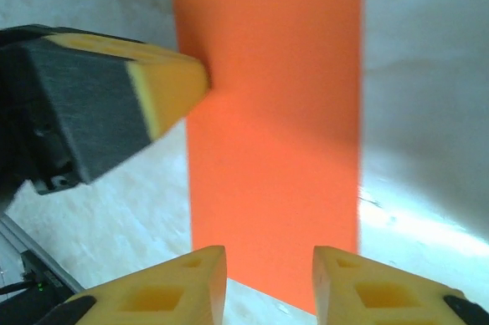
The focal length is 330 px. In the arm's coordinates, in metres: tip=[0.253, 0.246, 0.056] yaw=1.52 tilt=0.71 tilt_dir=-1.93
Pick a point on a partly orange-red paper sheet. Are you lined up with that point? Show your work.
Partly orange-red paper sheet: pixel (269, 2)
Going straight down, the gripper lands at: (345, 204)
Gap right in the picture ≈ -0.037 m
Gap up in the picture ≈ 0.076 m
Picture right, in the arm's axes = (cos(yaw), sin(yaw)) = (cos(1.52), sin(1.52)) = (0.051, 0.999)
Picture up, in the arm's axes = (-sin(yaw), cos(yaw)) = (-0.999, 0.051)
Move = gap right × picture right + gap up × picture up = -0.037 × (0.051, 0.999) + 0.076 × (-0.999, 0.051) = (-0.078, -0.033) m
Goal = tip + move = (0.253, 0.246) + (-0.078, -0.033) = (0.175, 0.213) m
Distance to move = √((-0.078)² + (-0.033)²) = 0.085 m
Lined up (within 0.02 m)? 0.085 ≥ 0.02, so no
